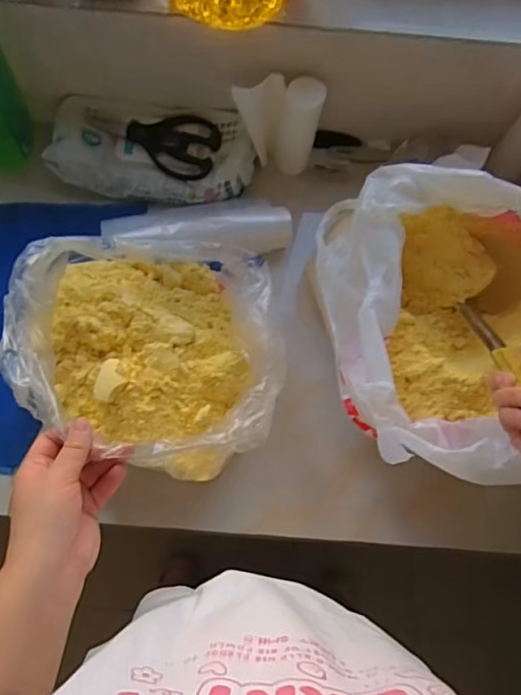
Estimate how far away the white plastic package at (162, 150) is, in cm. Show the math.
Opposite edges: (46, 147), (255, 166)
Real span ≈ 29.0 cm
Span in pixels = √((255 − 46)² + (166 − 147)²) = 210 px
Focal length ≈ 520 px
Distance = focal length × real span ÷ span in pixels = 520 × 29.0 ÷ 210 = 71.8 cm
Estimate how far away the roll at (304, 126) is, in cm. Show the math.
Opposite edges: (310, 76), (283, 173)
Real span ≈ 13.5 cm
Span in pixels = √((310 − 283)² + (173 − 76)²) = 101 px
Distance = focal length × real span ÷ span in pixels = 520 × 13.5 ÷ 101 = 69.5 cm
